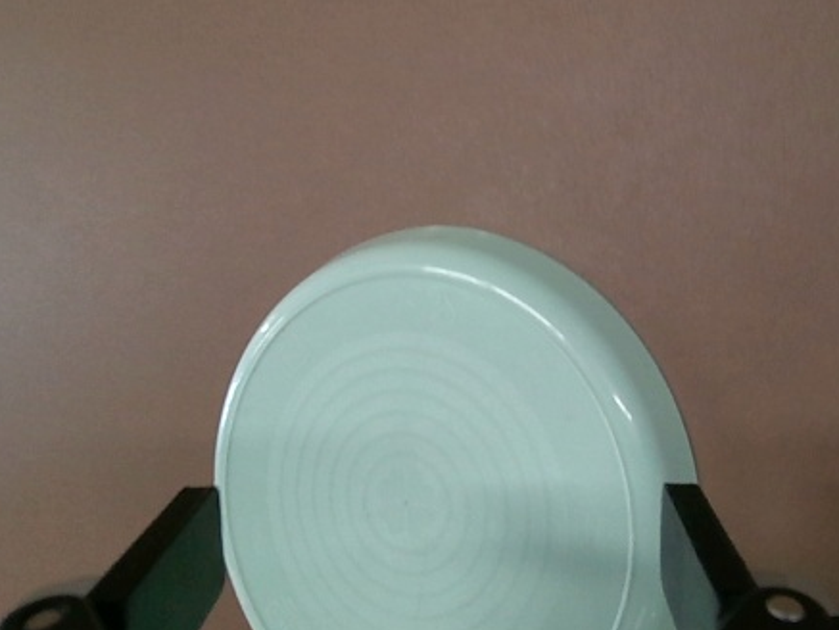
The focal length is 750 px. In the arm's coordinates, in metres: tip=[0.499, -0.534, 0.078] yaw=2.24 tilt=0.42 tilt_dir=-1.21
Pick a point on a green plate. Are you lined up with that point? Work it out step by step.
Green plate: at (454, 436)
Going straight down, the gripper lands at: (540, 431)
Offset right in the image: about -0.029 m
Offset up in the image: about -0.004 m
Image right, in the arm's axes = (cos(yaw), sin(yaw)) = (cos(2.24), sin(2.24)) = (-0.620, 0.784)
Image up, in the arm's axes = (-sin(yaw), cos(yaw)) = (-0.784, -0.620)
Move = offset right * image right + offset up * image up = -0.029 * (-0.620, 0.784) + (-0.004) * (-0.784, -0.620) = (0.021, -0.020) m
New position = tip + move = (0.499, -0.534) + (0.021, -0.020) = (0.520, -0.554) m
Length of the move = sqrt(0.021^2 + (-0.020)^2) = 0.029 m
Lined up (within 0.02 m)? 0.029 >= 0.02, so no
